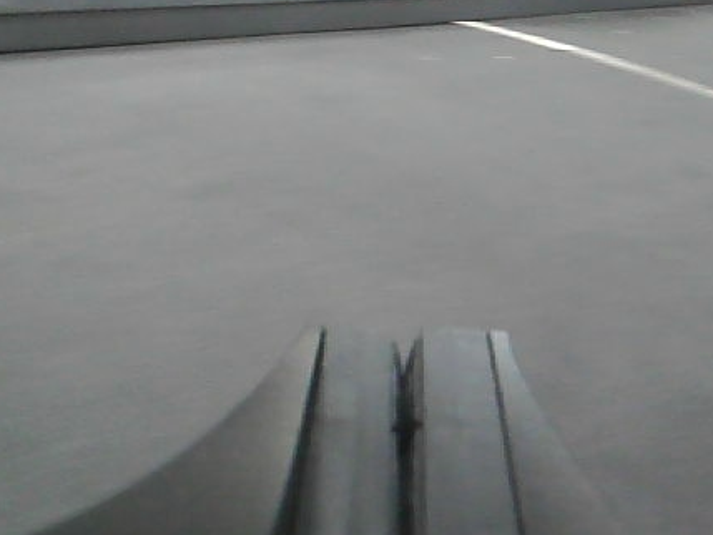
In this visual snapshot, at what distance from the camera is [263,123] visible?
29.86 inches

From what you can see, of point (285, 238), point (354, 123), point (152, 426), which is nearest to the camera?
point (152, 426)

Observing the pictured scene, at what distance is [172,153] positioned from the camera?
0.673 metres

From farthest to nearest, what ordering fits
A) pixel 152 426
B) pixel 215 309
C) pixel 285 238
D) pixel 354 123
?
pixel 354 123 → pixel 285 238 → pixel 215 309 → pixel 152 426

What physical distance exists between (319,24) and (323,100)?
0.337 metres

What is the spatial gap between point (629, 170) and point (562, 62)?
396mm

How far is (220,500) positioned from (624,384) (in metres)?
0.339

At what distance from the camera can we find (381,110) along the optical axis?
0.804m

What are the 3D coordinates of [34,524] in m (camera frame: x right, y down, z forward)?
(-0.116, 0.092, 0.310)

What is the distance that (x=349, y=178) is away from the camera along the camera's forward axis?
635 millimetres

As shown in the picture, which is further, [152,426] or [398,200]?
[398,200]

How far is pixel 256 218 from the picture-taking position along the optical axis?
1.822ft

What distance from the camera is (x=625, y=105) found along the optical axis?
2.753ft

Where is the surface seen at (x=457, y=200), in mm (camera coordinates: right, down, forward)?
(75, -50, 599)

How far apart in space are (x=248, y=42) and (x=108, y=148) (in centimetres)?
45.8

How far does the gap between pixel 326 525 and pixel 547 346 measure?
1.146 feet

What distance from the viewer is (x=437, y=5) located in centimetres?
119.5

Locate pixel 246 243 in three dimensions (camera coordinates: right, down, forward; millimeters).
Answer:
(-69, -16, 522)

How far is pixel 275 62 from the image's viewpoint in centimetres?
98.7

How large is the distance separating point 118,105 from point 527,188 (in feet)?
1.349

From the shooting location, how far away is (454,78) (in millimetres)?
922

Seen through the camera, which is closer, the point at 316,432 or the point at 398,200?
the point at 316,432
